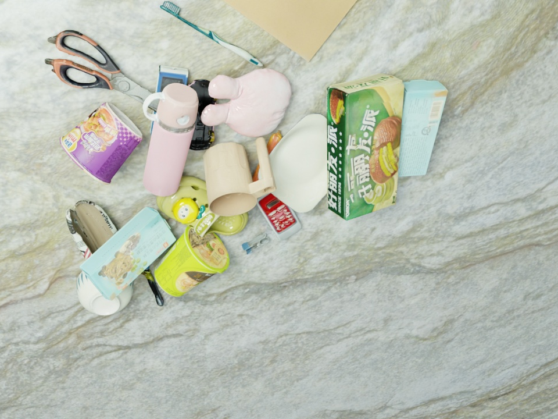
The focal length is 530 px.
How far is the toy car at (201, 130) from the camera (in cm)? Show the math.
Edge pixels: (202, 79), (203, 150)
Actual size parallel to the image plane ~ 12.0 cm
Size in the image = sqrt((203 - 202)**2 + (150 - 79)**2) = 71 px
Distance from the camera = focal length * actual size / size in the image = 530 * 12.0 / 71 = 89.6 cm
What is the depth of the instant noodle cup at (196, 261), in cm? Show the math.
Edge pixels: (155, 279), (221, 240)
Actual size parallel to the image plane ~ 15.1 cm
Size in the image = sqrt((221 - 155)**2 + (279 - 240)**2) = 77 px
Distance from the camera = focal length * actual size / size in the image = 530 * 15.1 / 77 = 103.9 cm
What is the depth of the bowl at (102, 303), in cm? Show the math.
Edge pixels: (76, 285), (131, 298)
Actual size parallel to the image plane ~ 11.4 cm
Size in the image = sqrt((131 - 76)**2 + (298 - 285)**2) = 57 px
Distance from the camera = focal length * actual size / size in the image = 530 * 11.4 / 57 = 106.0 cm
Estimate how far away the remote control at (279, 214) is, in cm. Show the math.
Edge pixels: (268, 194), (292, 234)
Actual size parallel to the image plane ~ 9.2 cm
Size in the image = sqrt((292 - 268)**2 + (234 - 194)**2) = 47 px
Distance from the camera = focal length * actual size / size in the image = 530 * 9.2 / 47 = 103.7 cm
